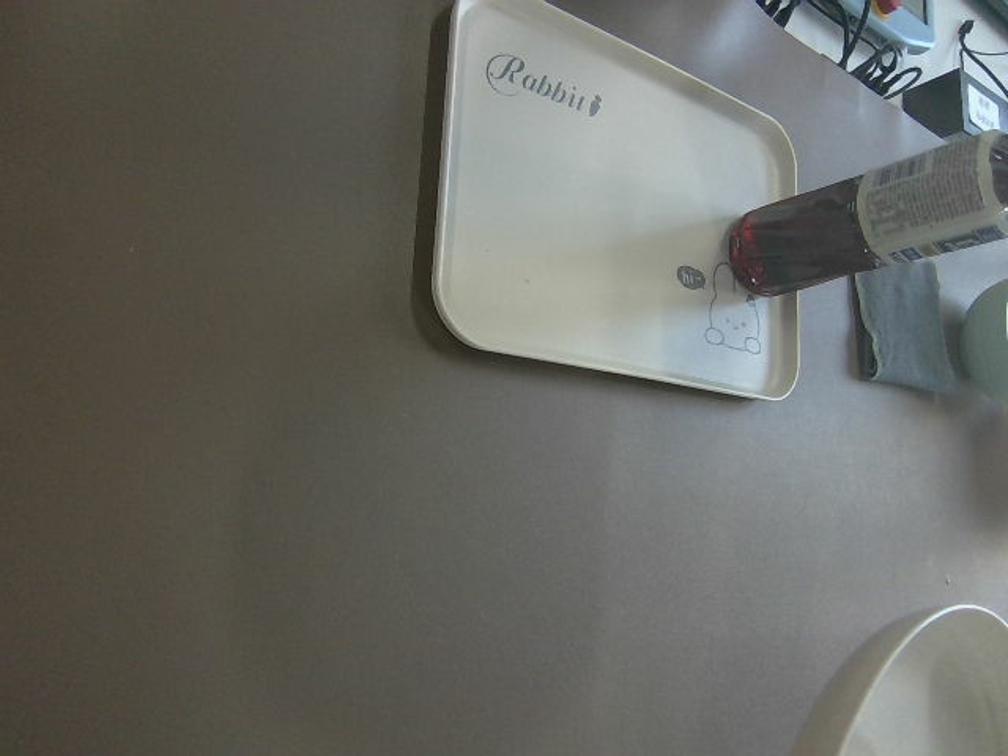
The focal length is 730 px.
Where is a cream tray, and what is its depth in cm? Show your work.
Pixel: (599, 207)
Opposite edges: (612, 372), (634, 46)
Size in the image = sqrt((634 - 612)^2 + (372 - 46)^2) = 327 px
Actual size: about 22.4 cm
Distance from the camera = focal length * actual size / size in the image = 730 * 22.4 / 327 = 50.0 cm
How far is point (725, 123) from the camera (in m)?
0.547
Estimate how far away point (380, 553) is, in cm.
36.1
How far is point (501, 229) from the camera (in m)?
0.421
